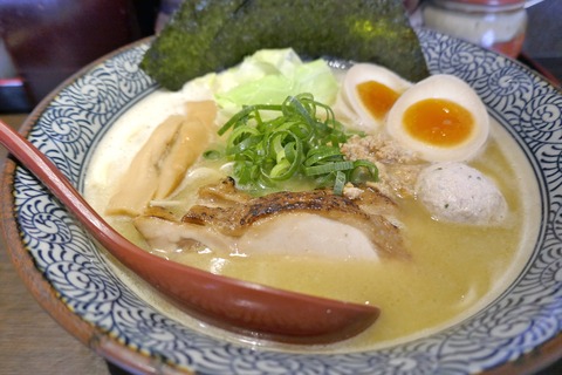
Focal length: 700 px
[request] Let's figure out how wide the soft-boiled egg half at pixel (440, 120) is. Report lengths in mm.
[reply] Maybe 45 mm.
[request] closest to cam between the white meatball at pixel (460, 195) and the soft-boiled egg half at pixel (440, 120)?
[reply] The white meatball is closer.
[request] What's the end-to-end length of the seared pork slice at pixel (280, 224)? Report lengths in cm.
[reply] It's about 9.7 cm long.
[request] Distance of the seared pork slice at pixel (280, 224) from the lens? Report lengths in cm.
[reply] I'd say 25.7 cm.
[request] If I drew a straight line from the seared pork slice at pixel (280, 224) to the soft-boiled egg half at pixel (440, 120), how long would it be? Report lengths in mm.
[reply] 103 mm
